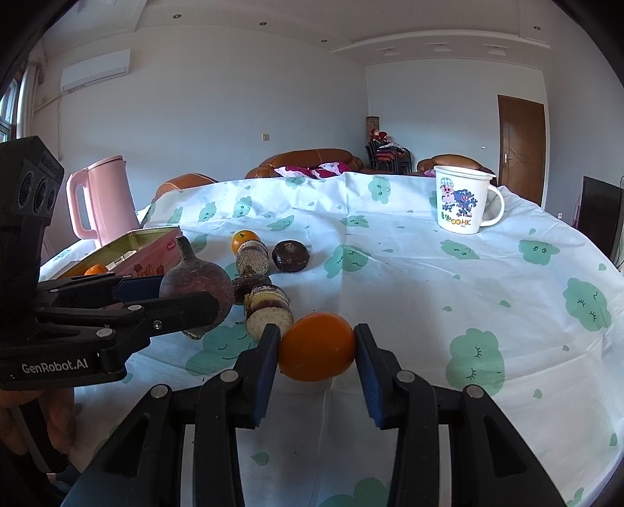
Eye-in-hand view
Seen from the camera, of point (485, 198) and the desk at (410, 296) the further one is point (485, 198).
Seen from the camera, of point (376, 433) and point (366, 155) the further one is point (366, 155).
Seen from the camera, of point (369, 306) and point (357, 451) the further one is point (369, 306).
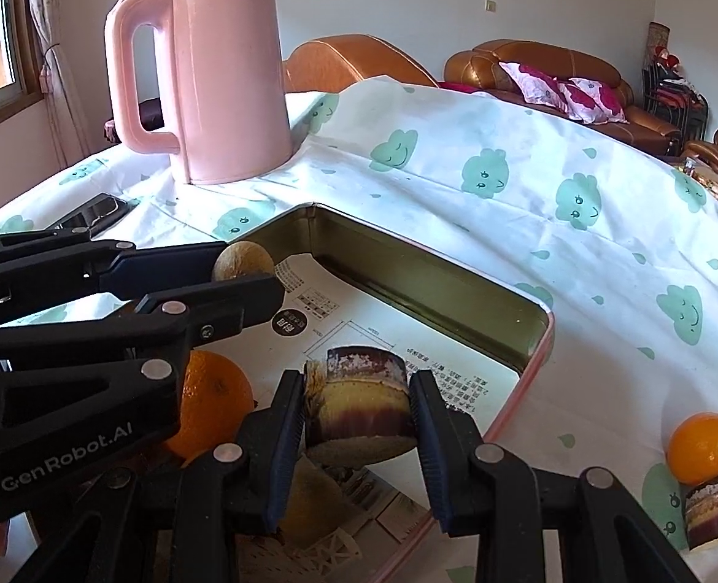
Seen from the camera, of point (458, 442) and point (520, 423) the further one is point (520, 423).
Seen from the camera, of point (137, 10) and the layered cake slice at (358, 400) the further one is point (137, 10).
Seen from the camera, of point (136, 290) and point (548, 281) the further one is point (548, 281).
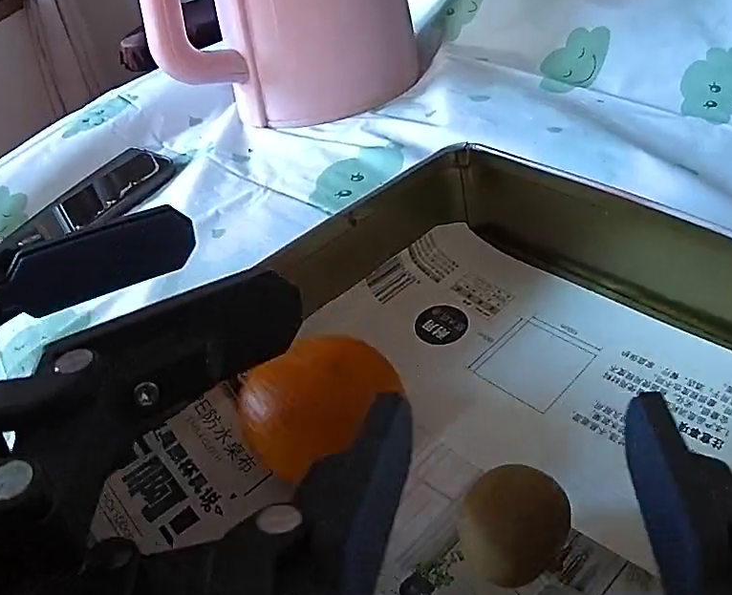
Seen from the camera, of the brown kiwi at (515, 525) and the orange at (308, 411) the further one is the orange.
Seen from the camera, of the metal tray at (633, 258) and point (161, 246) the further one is the metal tray at (633, 258).
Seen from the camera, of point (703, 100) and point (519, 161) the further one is point (703, 100).
